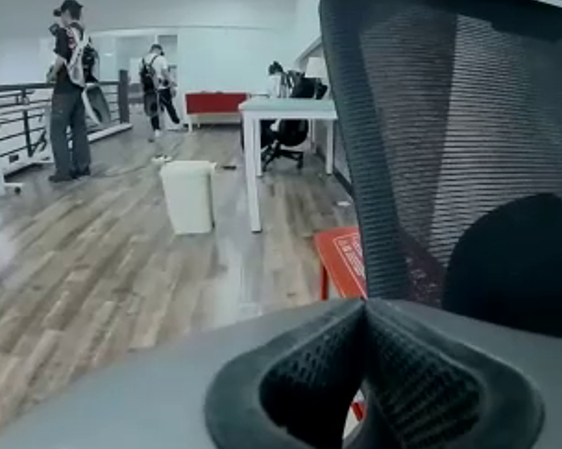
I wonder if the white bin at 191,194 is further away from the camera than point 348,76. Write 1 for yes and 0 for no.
1

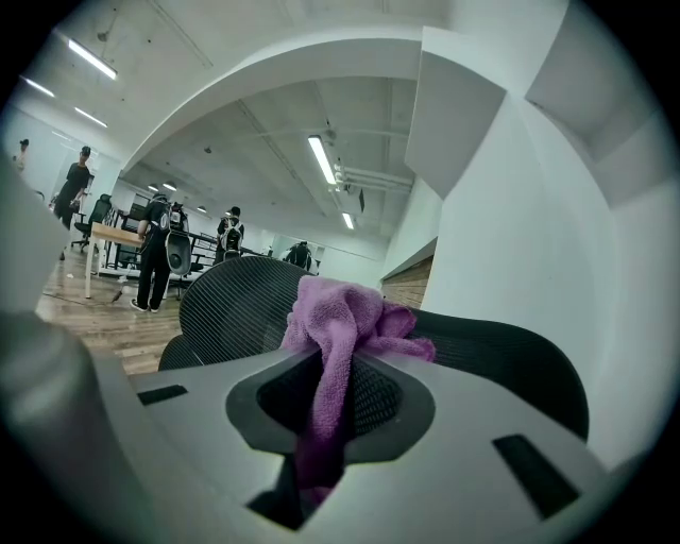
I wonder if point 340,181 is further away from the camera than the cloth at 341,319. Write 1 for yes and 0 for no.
1

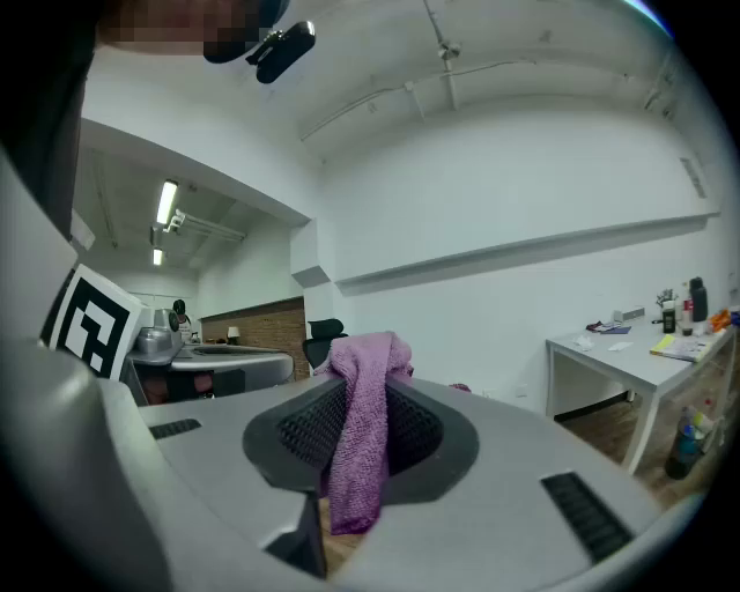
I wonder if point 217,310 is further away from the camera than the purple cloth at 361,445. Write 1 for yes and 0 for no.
1

